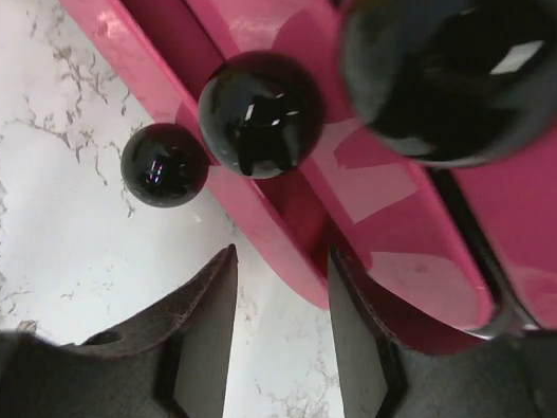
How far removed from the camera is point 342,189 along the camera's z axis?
122 millimetres

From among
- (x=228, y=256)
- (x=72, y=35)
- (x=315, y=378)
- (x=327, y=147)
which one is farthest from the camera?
(x=315, y=378)

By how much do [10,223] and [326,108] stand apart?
132 mm

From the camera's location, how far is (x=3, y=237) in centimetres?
15.8

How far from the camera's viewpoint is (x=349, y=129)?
10.2 cm

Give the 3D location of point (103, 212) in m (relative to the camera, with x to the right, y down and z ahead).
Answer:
(-0.073, 0.001, 0.173)

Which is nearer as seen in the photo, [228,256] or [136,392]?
[136,392]

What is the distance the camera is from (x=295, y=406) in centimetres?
22.0

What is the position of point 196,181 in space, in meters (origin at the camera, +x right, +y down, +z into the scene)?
(-0.029, -0.010, 0.147)

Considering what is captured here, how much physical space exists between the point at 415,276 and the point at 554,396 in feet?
0.316

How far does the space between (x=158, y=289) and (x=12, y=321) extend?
55mm

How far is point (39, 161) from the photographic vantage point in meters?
0.162

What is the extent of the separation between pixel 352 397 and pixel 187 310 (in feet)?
0.146

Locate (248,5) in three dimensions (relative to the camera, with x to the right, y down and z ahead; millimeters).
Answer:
(-7, -49, 99)

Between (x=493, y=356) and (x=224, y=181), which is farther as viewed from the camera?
(x=224, y=181)

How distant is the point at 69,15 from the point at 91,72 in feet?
0.076

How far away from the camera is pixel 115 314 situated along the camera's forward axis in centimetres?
17.8

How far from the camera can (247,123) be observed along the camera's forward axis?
89 millimetres

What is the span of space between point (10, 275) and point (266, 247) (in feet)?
0.328

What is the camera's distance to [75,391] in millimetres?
44

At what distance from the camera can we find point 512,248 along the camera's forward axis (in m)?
0.095

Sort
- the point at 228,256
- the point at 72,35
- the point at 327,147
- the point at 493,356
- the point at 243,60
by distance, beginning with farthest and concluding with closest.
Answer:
the point at 72,35
the point at 228,256
the point at 327,147
the point at 243,60
the point at 493,356

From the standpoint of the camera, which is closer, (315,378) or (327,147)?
(327,147)
